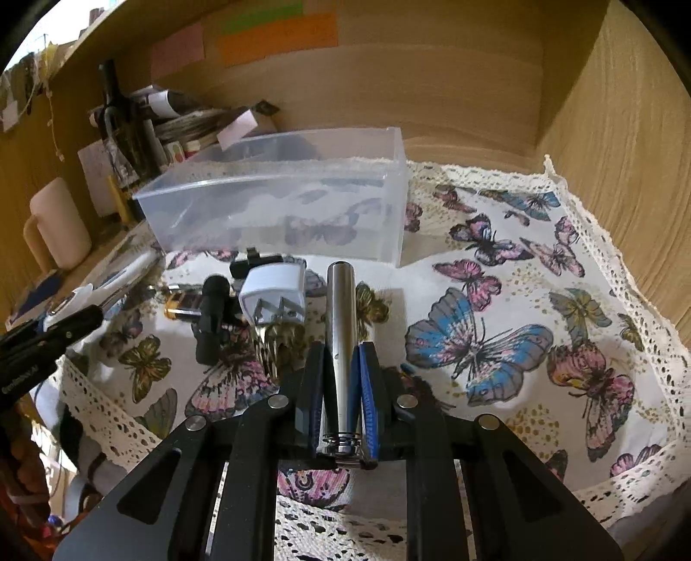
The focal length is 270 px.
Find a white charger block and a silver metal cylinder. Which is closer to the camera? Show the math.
White charger block: at (272, 294), depth: about 13.8 cm
Silver metal cylinder: at (341, 402), depth: about 9.8 cm
Comparison: 9.8 < 13.8
Answer: silver metal cylinder
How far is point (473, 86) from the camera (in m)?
0.274
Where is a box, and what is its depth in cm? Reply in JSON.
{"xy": [329, 191], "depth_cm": 17.2}
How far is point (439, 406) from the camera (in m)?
0.120
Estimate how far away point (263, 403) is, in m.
0.075
